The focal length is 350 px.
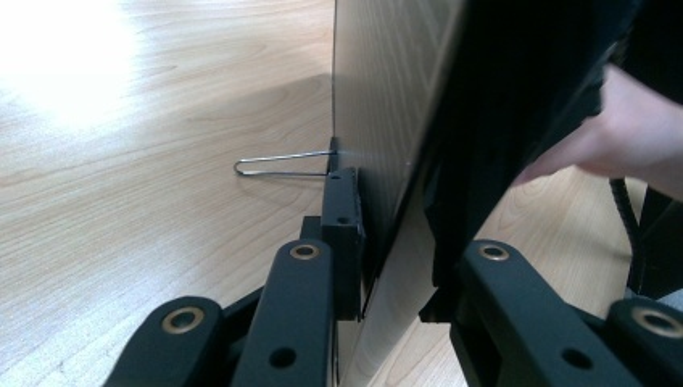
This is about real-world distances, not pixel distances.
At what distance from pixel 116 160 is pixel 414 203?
8.89 inches

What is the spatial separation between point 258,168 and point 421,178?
21.7cm

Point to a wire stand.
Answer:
(282,165)

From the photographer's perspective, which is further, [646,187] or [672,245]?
[646,187]

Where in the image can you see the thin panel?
(379, 121)

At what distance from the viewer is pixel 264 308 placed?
0.06 meters

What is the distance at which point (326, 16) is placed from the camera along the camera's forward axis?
1.417 feet

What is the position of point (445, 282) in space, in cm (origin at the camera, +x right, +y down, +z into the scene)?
(2.3, 2.0, 7.8)

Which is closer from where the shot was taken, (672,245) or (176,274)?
(176,274)

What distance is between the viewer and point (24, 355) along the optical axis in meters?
0.15

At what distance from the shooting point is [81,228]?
7.54 inches

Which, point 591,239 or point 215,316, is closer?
point 215,316

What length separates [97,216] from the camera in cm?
19.8

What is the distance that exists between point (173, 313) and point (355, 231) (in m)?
0.04

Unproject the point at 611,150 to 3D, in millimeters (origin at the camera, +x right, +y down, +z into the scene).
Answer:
(156, -25, 200)

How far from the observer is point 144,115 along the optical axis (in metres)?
0.25

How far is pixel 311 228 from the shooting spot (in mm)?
93

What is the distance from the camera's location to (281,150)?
277mm

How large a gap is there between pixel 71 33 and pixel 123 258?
0.654 ft
